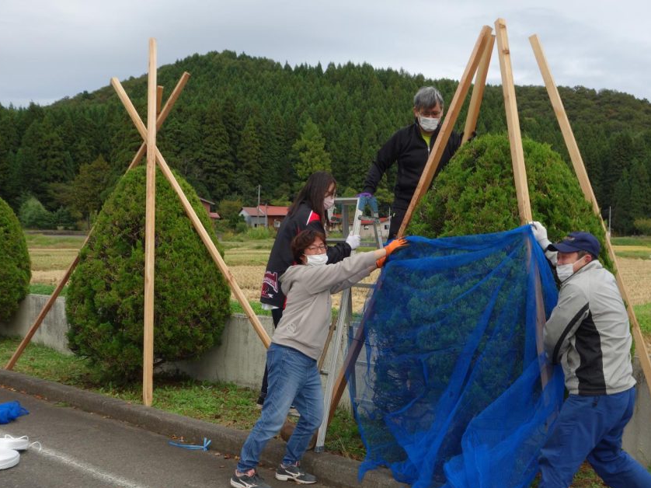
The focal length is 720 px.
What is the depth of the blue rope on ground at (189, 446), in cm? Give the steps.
Opposite edges: (169, 444), (211, 444)
Physical span ≈ 37.7 cm
Span in the image = 211 - 169 = 42 px
Depth = focal length · physical span / span in the image = 720 · 37.7 / 42 = 646.3 cm
